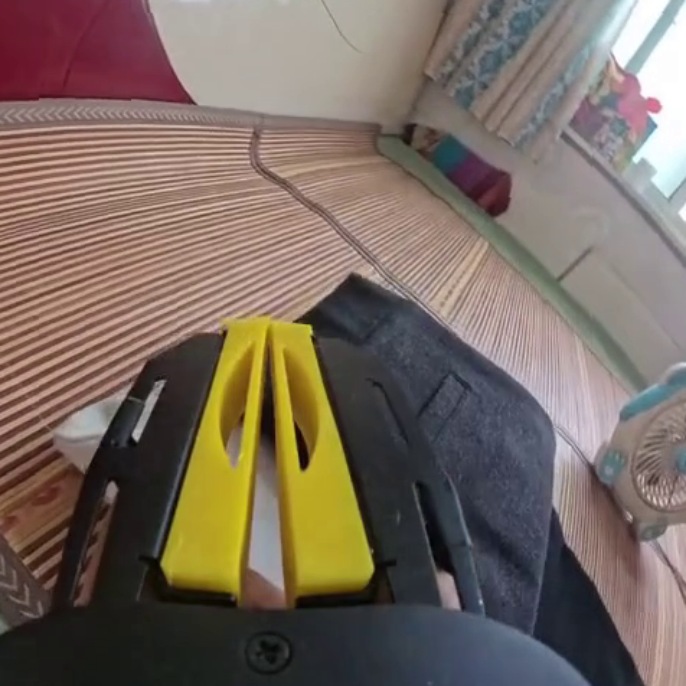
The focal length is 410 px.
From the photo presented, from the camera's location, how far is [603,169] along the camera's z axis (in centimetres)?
137.7

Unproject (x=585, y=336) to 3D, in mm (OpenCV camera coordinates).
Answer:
(889, -25, 1366)

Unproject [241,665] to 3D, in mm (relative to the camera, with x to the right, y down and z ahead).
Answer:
(-12, 43, 43)

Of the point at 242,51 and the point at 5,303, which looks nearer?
the point at 5,303

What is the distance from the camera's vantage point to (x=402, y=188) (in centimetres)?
123.7

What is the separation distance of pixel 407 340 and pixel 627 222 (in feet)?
5.073

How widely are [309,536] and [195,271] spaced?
504 mm

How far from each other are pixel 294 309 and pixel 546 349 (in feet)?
2.511

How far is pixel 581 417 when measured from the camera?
881 mm

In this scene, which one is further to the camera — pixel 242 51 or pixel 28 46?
pixel 242 51

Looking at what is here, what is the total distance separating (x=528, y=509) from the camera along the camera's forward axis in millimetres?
362

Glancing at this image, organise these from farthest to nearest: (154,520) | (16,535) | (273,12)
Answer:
(273,12)
(16,535)
(154,520)

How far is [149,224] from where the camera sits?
1.718ft

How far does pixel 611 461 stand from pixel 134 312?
2.850 ft

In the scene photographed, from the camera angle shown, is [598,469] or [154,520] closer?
[154,520]

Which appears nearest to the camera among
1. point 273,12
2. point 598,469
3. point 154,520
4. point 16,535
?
point 154,520

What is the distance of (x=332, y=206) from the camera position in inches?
34.33

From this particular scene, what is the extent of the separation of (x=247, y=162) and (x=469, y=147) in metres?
1.146

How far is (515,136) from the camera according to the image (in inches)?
54.57

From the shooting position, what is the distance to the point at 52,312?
0.355 m

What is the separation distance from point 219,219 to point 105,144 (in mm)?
217

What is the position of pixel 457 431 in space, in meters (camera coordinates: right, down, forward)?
(0.110, 0.083, 0.379)

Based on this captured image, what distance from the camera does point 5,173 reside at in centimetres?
37.2
